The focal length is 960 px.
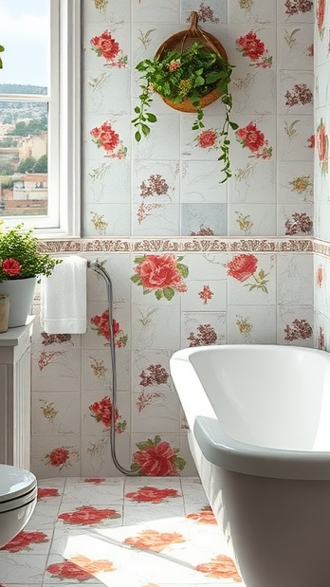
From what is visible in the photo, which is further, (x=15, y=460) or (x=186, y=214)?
(x=186, y=214)

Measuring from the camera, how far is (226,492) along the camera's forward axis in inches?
102

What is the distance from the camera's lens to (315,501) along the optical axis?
250 centimetres

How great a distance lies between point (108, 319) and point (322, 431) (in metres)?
1.13

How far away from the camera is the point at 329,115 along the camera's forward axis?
13.1 ft

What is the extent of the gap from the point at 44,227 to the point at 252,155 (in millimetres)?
993

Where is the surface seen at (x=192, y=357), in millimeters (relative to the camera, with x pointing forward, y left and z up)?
(3954, -111, -262)

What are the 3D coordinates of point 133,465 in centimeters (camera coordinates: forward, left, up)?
(438, 14, -77)

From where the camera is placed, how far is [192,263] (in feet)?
14.1

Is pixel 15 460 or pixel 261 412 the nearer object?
pixel 15 460

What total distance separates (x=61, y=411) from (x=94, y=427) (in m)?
0.17

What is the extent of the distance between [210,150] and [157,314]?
2.54ft

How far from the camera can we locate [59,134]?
4.33 metres

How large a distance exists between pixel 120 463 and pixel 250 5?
214 cm

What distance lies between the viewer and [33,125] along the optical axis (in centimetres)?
432

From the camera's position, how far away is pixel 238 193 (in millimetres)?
4312

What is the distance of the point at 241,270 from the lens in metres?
4.31

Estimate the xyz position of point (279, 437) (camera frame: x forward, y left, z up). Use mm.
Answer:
(3887, -457, -575)

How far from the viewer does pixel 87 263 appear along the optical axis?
428 cm

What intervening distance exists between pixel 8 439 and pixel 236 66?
1.98 m

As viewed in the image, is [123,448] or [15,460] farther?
[123,448]
